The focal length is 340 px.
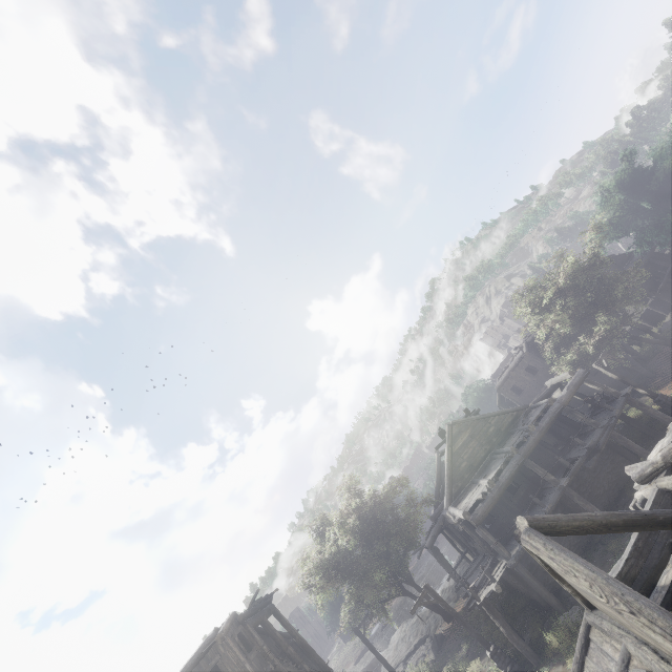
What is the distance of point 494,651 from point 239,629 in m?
12.5

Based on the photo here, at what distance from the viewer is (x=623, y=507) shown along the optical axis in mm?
17484

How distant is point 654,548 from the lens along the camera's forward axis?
9930mm

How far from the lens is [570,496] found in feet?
56.3

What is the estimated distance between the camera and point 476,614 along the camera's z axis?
22703 mm

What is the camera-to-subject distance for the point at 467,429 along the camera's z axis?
2220 centimetres

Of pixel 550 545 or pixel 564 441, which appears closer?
pixel 550 545

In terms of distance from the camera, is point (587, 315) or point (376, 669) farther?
point (376, 669)

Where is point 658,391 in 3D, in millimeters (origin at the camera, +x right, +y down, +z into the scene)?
(23123, 3948, 24062)

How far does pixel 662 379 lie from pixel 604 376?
4524 millimetres

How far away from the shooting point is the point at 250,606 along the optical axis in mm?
19172

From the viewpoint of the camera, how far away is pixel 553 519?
7.78 m

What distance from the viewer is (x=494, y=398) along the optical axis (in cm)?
7156

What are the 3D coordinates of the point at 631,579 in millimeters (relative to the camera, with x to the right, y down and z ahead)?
(8604, 7076, 9781)

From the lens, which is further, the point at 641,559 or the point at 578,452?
the point at 578,452

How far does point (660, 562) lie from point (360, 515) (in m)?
20.9

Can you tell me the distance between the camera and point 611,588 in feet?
18.5

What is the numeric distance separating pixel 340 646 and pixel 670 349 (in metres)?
83.6

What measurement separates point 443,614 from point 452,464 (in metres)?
15.1

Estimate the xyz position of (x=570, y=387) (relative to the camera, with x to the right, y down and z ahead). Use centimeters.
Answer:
(1405, 311, 2011)

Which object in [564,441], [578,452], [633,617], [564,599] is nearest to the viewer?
[633,617]

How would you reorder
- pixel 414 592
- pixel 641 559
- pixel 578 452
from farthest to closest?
pixel 414 592
pixel 578 452
pixel 641 559

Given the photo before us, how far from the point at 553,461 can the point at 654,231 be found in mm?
28553
